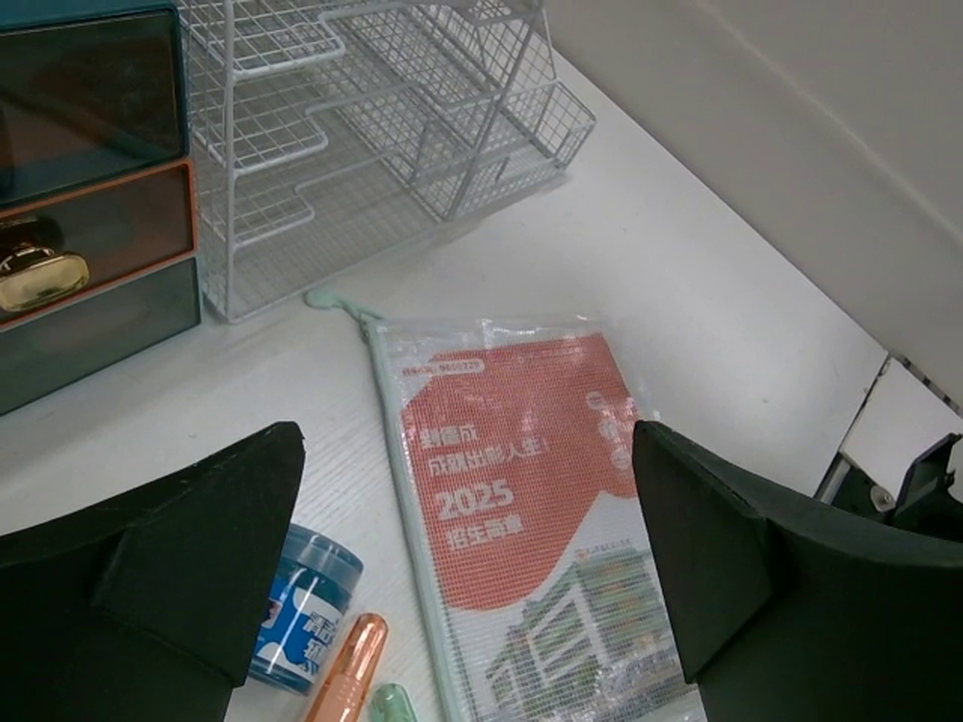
Were the shiny gold handle dragged directly away from the gripper, would it drift right or left in this view?
(a) right
(b) left
(b) left
From the camera's angle, does the shiny gold handle head right if it's pushed at the blue jar?
(a) no
(b) yes
(b) yes
If this photo were flipped upside down, would the shiny gold handle appear below the blue jar?
(a) no
(b) yes
(b) yes
Ranking the objects by how close they appear to the image's bottom edge, closest first, does the blue jar rank above the shiny gold handle?
(a) no
(b) yes
(b) yes
Suppose two copies of the blue jar slid sideways at the same speed in opposite directions. Which way, right or left, is the one that exits the photo last going?
(a) right
(b) left
(a) right
